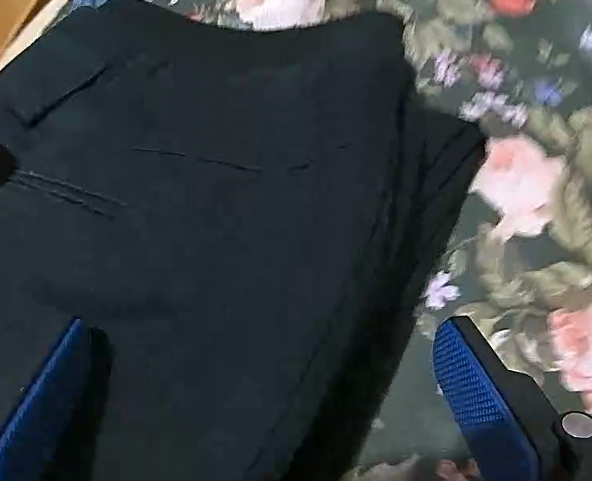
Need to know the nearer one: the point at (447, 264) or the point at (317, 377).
The point at (317, 377).

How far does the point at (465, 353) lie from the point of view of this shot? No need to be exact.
Approx. 99 millimetres.

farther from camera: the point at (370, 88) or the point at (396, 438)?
The point at (370, 88).

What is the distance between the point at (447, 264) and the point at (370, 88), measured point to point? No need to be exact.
Approx. 65 millimetres.

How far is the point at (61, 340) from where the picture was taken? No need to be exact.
Approx. 98 millimetres.

